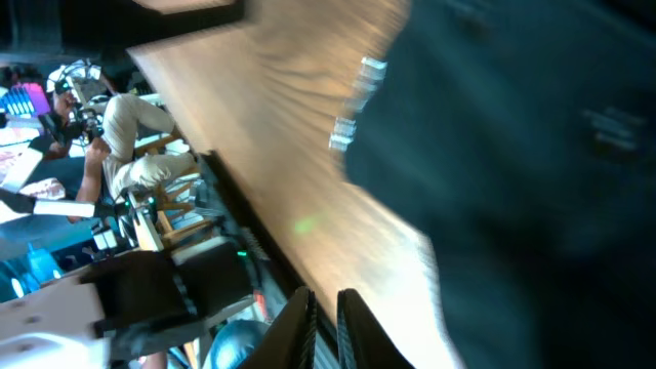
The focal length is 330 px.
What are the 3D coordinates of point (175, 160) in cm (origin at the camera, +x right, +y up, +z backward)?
(-82.6, 12.5, -183.4)

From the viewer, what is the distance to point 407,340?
0.226m

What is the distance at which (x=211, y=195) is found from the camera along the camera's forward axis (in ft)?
1.273

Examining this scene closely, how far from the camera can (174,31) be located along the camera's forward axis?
0.386 feet

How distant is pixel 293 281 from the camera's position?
334 millimetres

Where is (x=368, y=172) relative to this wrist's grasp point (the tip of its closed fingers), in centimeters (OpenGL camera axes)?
(2.6, 4.1, -10.1)

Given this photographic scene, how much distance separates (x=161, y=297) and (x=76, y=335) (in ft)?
0.196

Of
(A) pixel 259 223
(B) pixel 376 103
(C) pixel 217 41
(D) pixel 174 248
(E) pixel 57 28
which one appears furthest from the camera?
(A) pixel 259 223

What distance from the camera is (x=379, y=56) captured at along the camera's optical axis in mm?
170

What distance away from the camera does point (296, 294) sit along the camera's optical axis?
0.281 feet

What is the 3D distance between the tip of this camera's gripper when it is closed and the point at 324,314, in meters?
0.233

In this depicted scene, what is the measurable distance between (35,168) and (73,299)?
1715 mm

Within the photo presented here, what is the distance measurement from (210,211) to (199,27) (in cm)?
30.1

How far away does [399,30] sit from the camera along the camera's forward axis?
155 mm

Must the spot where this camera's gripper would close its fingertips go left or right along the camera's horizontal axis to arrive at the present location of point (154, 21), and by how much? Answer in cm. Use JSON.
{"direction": "left", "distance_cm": 5.6}

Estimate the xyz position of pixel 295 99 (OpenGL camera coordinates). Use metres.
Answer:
(-0.021, 0.060, -0.240)

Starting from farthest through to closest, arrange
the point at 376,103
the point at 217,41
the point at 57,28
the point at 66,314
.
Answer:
the point at 217,41
the point at 66,314
the point at 376,103
the point at 57,28

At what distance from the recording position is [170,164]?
1798 millimetres

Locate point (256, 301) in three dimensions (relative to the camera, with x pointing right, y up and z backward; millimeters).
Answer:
(-73, -127, -353)

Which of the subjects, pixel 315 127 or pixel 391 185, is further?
pixel 315 127

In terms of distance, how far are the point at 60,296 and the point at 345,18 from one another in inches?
10.93

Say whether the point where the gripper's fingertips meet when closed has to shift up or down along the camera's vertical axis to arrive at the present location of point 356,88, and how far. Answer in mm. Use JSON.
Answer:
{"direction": "up", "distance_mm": 89}

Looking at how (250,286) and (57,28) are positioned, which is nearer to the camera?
(57,28)

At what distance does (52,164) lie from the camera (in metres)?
1.573

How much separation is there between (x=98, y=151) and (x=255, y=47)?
5.956ft

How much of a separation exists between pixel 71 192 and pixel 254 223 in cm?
164.7

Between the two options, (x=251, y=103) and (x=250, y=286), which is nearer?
(x=251, y=103)
